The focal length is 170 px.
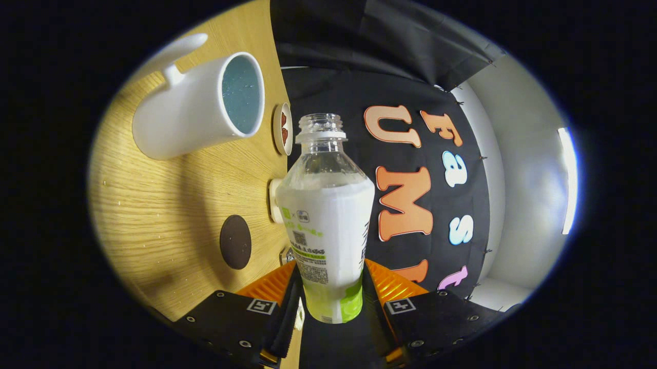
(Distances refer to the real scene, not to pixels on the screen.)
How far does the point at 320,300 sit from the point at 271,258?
0.286 metres

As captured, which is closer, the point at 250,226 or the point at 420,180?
the point at 250,226

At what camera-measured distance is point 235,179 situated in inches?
8.58

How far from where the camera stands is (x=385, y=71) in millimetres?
833

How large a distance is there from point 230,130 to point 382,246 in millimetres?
687

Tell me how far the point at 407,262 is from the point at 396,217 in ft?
0.823

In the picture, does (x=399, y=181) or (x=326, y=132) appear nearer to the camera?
(x=326, y=132)

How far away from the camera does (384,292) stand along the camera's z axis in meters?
0.082

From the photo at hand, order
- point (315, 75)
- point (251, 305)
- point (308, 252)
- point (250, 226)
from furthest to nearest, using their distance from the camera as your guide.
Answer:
point (315, 75) > point (250, 226) > point (308, 252) > point (251, 305)

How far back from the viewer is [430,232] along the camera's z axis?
671 mm

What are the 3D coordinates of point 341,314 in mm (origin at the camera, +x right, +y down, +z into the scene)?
(7, 125, 109)

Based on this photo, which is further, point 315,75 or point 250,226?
point 315,75

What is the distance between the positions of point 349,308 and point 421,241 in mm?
686

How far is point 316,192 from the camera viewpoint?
79 mm

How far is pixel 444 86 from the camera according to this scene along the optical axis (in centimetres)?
98.4

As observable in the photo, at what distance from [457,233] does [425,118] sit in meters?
0.797

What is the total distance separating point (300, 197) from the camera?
0.262 ft

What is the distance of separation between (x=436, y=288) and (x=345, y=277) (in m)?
0.965

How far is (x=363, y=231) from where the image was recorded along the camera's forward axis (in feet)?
0.311

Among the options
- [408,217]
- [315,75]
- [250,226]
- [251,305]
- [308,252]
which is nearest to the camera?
[251,305]

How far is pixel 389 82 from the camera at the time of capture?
0.852 metres

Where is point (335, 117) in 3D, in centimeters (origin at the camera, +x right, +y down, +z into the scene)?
(0.1, -5.0, 9.1)

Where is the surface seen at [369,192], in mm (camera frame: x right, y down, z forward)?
(19, 1, 88)
